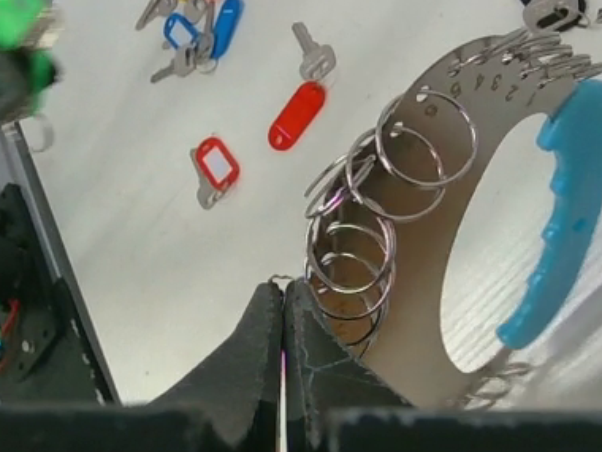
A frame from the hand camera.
What is the true 3D distance from pixel column 151, row 22 to pixel column 151, row 297? No need to be exact.
9 inches.
Depth estimate for pixel column 151, row 297, please. No need to be exact.
17 inches.
Quick sanity check: pixel column 111, row 80 more than 50 inches out from the camera?
No.
Pixel column 403, row 121 and pixel column 151, row 22: which of them is farther from the lens?
Pixel column 151, row 22.
